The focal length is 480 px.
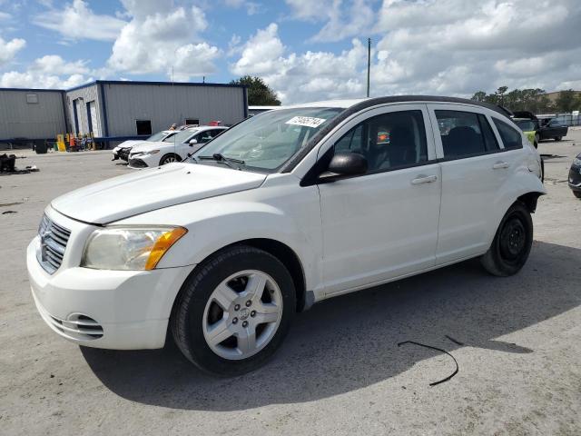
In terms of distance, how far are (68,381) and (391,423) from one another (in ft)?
6.53

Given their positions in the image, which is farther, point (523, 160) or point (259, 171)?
point (523, 160)

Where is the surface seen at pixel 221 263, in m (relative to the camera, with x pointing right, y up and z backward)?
(-0.40, -0.27, -2.82)

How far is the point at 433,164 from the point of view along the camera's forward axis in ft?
12.8

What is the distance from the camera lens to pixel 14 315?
4047 mm

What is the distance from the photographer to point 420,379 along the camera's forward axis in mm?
2965

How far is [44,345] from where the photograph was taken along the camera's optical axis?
3506mm

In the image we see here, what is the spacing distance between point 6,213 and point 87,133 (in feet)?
104

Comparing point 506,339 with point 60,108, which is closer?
point 506,339

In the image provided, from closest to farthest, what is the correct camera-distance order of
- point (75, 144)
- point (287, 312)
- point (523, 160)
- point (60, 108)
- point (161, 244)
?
point (161, 244) < point (287, 312) < point (523, 160) < point (75, 144) < point (60, 108)

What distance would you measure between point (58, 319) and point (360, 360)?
1888mm

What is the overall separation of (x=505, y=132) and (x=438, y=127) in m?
1.07

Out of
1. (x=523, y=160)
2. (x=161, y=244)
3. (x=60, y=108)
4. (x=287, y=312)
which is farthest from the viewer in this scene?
(x=60, y=108)

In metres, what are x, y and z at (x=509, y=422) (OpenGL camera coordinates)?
(1.15, -1.08, -2.54)

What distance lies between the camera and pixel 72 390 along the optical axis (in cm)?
293

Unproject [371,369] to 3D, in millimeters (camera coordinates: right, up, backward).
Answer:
(521, -969, -3092)

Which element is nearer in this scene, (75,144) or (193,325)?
(193,325)

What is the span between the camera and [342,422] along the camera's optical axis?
100 inches

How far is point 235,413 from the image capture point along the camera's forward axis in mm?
2658

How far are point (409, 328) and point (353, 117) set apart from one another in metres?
1.66

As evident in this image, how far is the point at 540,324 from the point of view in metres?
3.72

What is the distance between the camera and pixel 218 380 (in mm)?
2996

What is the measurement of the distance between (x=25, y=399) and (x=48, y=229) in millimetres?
1035
